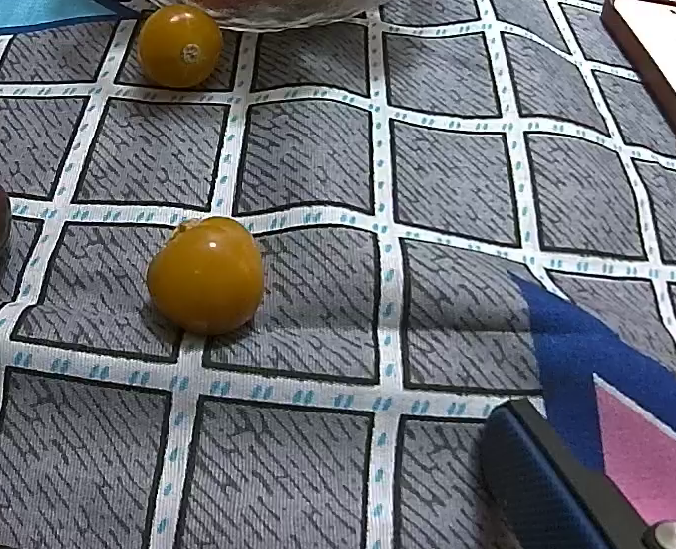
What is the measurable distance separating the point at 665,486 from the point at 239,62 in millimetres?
158

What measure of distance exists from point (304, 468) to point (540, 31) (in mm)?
171

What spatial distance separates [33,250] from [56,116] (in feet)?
0.147

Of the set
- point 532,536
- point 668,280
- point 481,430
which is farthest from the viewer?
point 668,280

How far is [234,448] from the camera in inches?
4.38

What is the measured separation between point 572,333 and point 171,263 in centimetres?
8.8

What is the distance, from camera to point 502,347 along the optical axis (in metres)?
0.129

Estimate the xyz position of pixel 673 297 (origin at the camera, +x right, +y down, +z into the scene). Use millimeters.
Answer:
(90, 7, 145)

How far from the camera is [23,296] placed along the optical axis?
0.391 feet

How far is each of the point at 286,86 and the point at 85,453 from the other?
0.109 meters

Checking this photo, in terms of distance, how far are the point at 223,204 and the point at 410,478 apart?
7.4cm

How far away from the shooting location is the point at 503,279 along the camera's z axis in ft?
0.443

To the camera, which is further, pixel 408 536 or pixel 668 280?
pixel 668 280

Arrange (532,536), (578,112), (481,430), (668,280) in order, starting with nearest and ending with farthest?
(532,536)
(481,430)
(668,280)
(578,112)

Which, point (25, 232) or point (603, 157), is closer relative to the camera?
point (25, 232)

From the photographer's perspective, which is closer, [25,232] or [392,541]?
[392,541]

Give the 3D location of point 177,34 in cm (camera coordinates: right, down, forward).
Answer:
(-4.0, -6.3, 14.7)

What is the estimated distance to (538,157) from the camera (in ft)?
0.528

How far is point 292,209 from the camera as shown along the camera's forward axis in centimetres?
14.0

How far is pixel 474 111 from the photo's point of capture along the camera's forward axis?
0.170 metres

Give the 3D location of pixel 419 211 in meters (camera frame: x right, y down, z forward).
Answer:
(0.019, -0.015, 0.144)

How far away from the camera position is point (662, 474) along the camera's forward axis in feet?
0.387

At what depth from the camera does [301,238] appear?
0.135m
